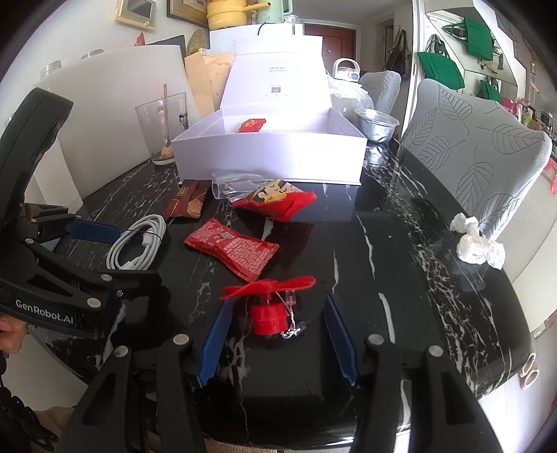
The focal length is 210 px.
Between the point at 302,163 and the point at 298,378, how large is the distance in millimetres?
203

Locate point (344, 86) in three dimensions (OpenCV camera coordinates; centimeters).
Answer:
(15.0, -34.6, 37.0)

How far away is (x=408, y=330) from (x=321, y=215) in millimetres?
125

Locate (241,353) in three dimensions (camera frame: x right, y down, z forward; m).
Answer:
(-0.020, 0.063, 0.107)

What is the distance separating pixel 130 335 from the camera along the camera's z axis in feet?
0.356

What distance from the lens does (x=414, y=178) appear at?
26.2cm

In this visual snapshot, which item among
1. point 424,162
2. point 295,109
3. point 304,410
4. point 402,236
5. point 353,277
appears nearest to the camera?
point 304,410

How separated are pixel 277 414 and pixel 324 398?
25mm

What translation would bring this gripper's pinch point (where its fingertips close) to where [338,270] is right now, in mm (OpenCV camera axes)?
(43, -15, 19)

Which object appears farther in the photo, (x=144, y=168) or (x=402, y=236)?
(x=144, y=168)

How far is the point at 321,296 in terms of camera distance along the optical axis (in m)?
0.134

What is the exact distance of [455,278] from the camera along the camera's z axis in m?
0.135

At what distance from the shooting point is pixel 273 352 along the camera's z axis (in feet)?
0.355

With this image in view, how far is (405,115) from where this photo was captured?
149.6 cm

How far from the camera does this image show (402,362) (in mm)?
60

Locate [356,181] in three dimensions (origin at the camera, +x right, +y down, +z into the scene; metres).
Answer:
(0.094, -0.071, 0.235)

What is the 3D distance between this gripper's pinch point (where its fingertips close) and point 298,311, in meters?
0.014

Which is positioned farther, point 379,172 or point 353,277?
point 379,172

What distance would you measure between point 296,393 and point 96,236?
0.205 meters

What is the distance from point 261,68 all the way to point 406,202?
0.438m

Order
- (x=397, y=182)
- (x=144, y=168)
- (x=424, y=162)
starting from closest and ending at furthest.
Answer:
(x=397, y=182)
(x=144, y=168)
(x=424, y=162)

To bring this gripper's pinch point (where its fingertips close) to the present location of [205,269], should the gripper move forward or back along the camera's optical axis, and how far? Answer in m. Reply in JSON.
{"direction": "forward", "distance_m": 0.022}

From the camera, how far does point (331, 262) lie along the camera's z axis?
0.505 ft

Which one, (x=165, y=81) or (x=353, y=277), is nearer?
(x=353, y=277)

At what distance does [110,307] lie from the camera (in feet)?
0.259

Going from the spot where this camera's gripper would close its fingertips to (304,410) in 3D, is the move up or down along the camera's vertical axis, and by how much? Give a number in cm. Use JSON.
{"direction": "down", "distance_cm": 5.0}

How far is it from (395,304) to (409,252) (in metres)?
0.057
